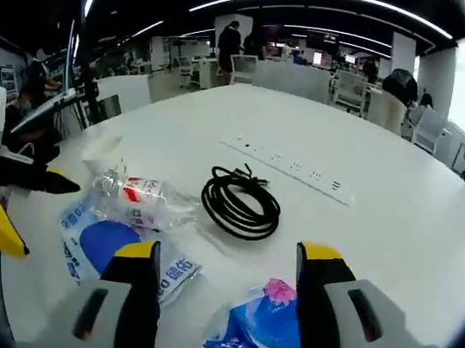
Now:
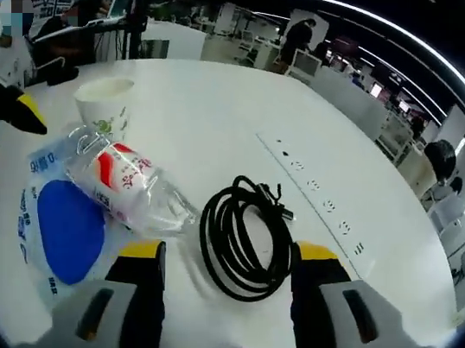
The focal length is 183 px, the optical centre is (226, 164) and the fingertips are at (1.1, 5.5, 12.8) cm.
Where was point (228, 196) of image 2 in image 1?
[213, 184]
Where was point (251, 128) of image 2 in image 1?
[215, 138]
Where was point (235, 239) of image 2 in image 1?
[230, 205]
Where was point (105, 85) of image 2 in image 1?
[102, 144]
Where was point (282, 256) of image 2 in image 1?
[269, 204]
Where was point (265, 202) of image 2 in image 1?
[242, 179]
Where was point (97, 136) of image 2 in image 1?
[111, 180]
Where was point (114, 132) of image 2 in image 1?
[120, 176]
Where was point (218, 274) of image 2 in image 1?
[229, 227]
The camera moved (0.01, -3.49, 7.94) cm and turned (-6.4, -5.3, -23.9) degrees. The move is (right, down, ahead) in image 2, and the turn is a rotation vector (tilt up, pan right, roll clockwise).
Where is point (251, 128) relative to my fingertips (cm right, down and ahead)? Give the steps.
Same point in image 1: (215, 138)
Lens distortion: too large to triangulate
Depth ≈ 33.0 cm
Right of the camera ≈ 4.8 cm
Down from the camera ≈ -6.6 cm
From the fingertips = (right, down, depth) - fingertips = (4.8, -6.6, 33.0) - (1.1, 5.5, 12.8) = (3.7, -12.1, 20.2) cm
Between the fingers? no
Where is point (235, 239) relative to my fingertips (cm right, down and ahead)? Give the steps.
Same point in image 1: (230, 205)
Lens distortion: too large to triangulate
Depth ≈ 13.4 cm
Right of the camera ≈ 0.7 cm
Down from the camera ≈ 5.9 cm
From the fingertips = (right, down, depth) - fingertips = (0.7, 5.9, 13.4) - (1.1, 5.5, 12.8) = (-0.4, 0.4, 0.6) cm
Between the fingers? maybe
